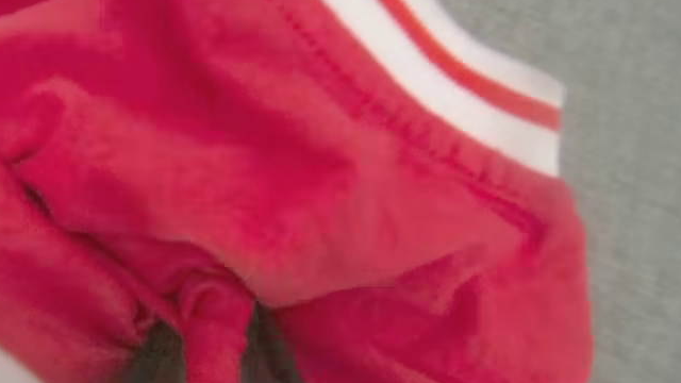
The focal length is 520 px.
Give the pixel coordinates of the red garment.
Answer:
(203, 126)

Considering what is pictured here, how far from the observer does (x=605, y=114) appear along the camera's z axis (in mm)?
152

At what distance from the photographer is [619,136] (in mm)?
151

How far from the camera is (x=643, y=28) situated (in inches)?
6.57

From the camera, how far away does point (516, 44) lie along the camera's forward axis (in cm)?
15.2

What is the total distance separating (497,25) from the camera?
0.153m

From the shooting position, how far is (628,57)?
16.1 centimetres
